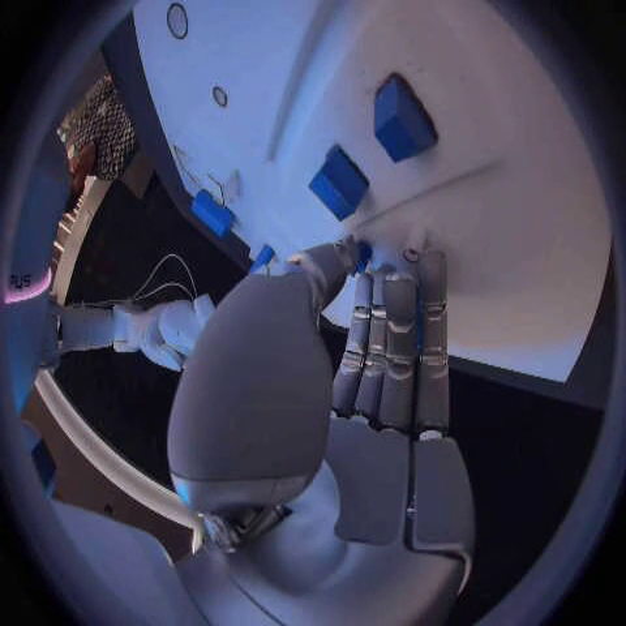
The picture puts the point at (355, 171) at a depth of 69 millimeters.
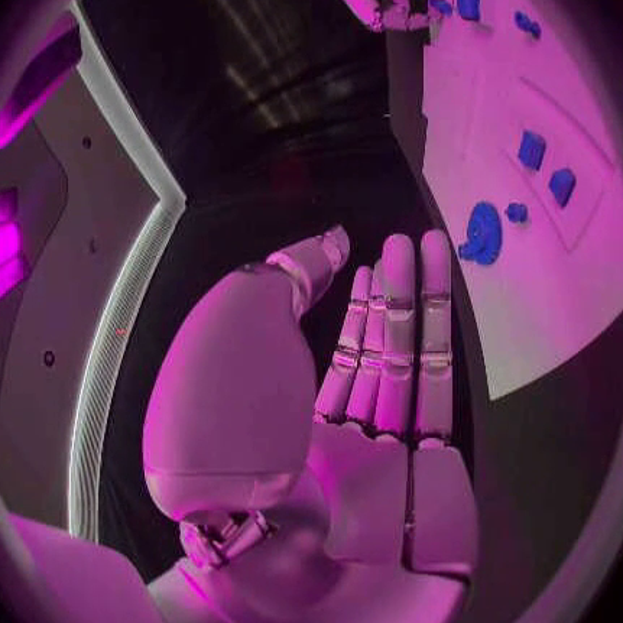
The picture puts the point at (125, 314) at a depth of 1198 millimeters.
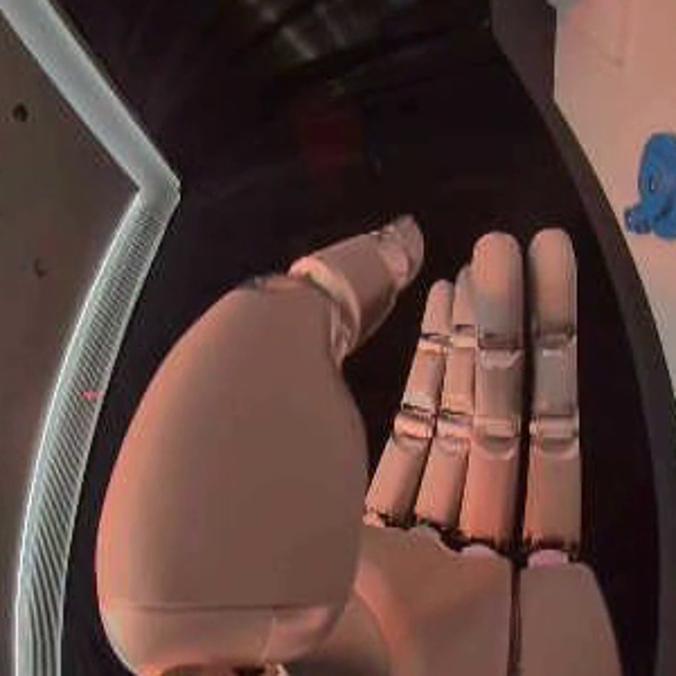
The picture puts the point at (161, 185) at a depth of 1822 millimeters.
